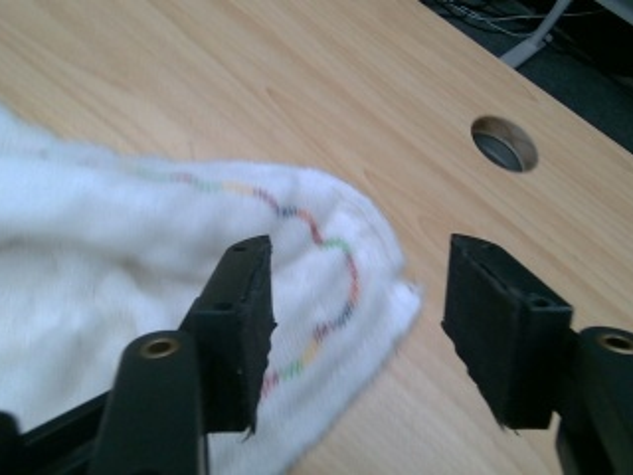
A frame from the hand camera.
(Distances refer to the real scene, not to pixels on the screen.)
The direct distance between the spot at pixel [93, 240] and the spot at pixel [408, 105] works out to 0.201m.
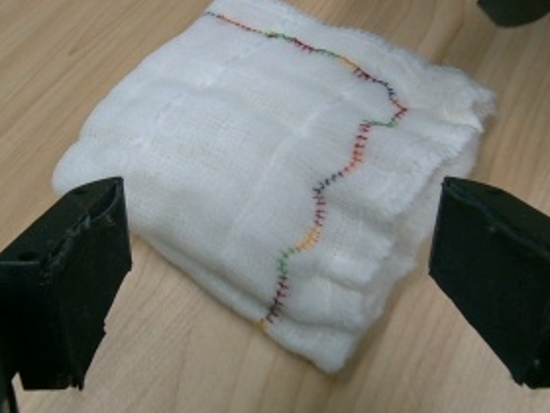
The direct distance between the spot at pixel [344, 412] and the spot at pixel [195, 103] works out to 0.124m.
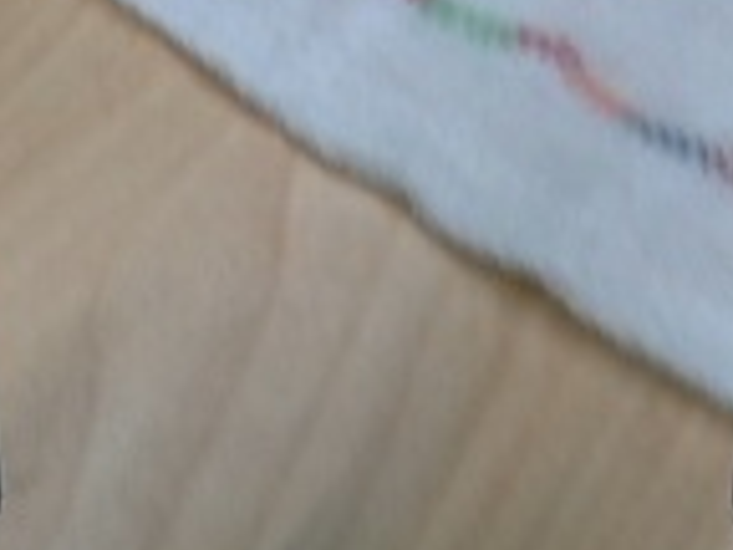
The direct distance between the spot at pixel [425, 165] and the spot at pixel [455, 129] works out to 0.007m.
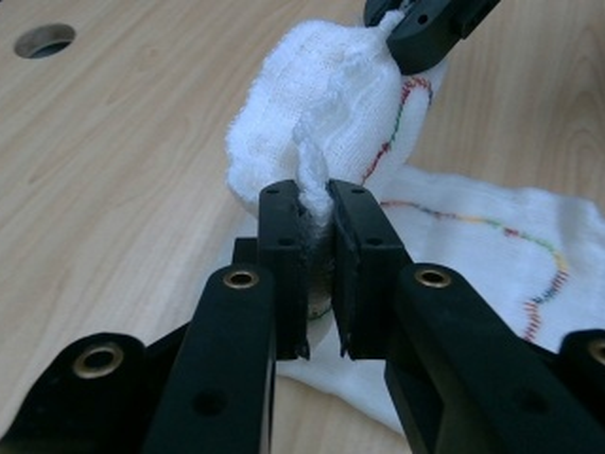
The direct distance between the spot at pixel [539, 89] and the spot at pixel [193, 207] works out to 0.240m.
